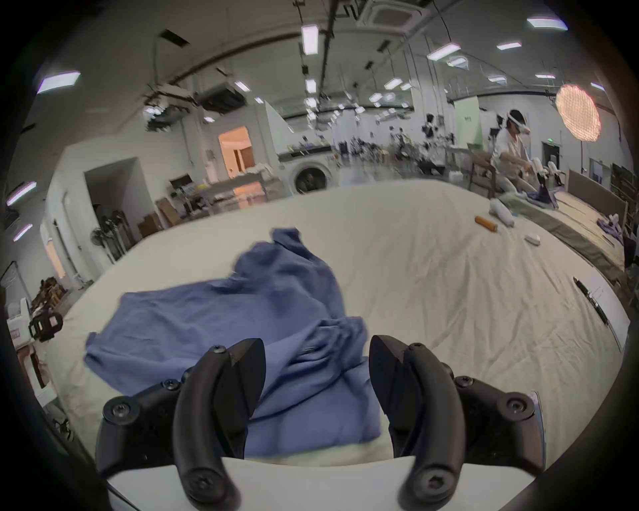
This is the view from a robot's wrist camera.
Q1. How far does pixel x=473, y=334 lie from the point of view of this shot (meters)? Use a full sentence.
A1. The depth of pixel x=473, y=334 is 0.169 meters.

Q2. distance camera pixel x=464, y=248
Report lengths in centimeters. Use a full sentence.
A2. The distance between the lens and pixel x=464, y=248 is 31.5 centimeters.

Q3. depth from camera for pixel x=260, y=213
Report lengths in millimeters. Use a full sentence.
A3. Looking through the camera, pixel x=260, y=213 is about 784 millimeters away.

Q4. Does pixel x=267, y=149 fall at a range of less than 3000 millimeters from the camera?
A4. no

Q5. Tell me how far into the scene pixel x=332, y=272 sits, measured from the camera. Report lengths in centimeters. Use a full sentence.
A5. Relative to the camera, pixel x=332, y=272 sits at a depth of 33.3 centimeters.

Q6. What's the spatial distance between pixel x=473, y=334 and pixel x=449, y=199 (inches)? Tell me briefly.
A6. Straight-line distance, pixel x=473, y=334 to pixel x=449, y=199: 22.6 inches.

